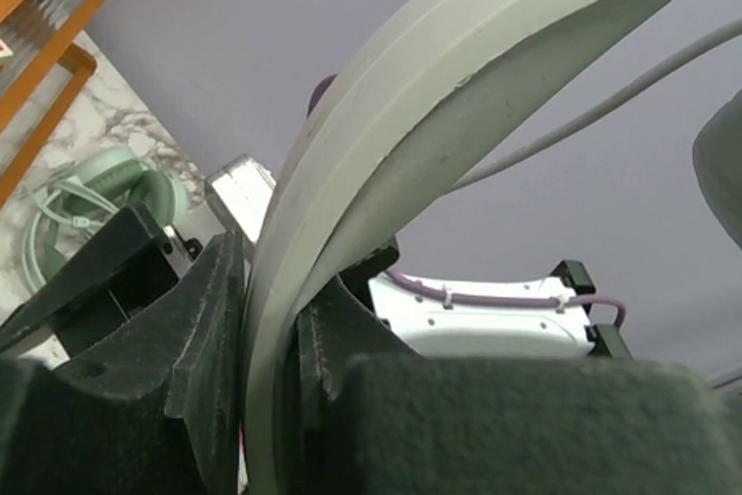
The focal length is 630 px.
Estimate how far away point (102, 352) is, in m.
0.078
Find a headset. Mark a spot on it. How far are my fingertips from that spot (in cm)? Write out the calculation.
Where the fingertips would meet: pixel (268, 250), depth ≈ 14.9 cm
Headset: pixel (80, 195), depth ≈ 71.7 cm
Forward = object depth − fingertip depth = 71.7 − 14.9 = 56.8 cm
Right of the fingertips ≈ -24.2 cm
Down from the fingertips ≈ 1.0 cm
Straight-line distance = √(forward² + right² + down²) = √(56.8² + (-24.2)² + 1.0²) = 61.7 cm
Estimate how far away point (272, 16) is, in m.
0.920
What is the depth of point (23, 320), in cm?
27.9
